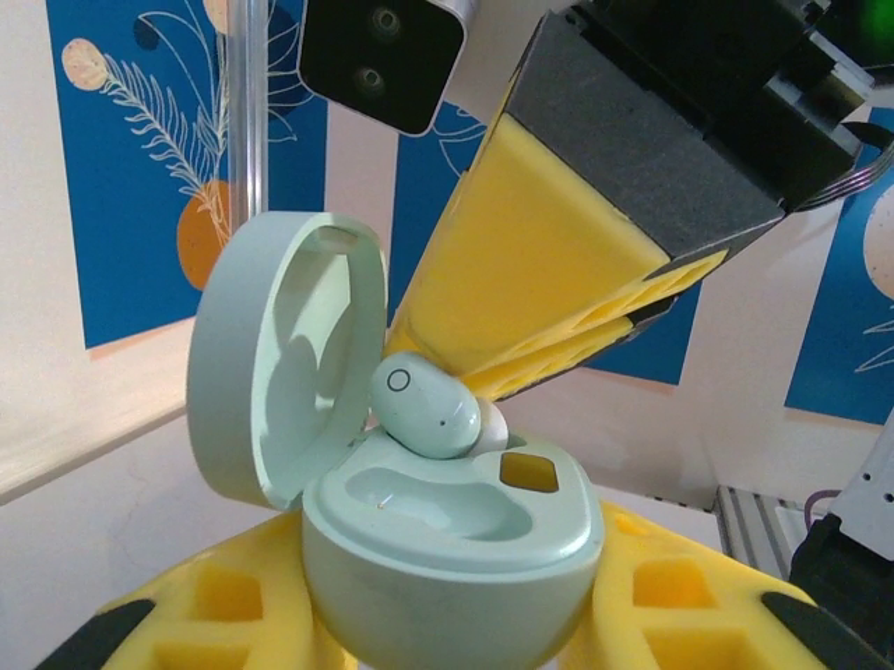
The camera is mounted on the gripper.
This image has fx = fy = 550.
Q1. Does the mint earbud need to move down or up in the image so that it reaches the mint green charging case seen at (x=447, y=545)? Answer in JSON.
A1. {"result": "down"}

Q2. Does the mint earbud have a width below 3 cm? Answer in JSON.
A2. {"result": true}

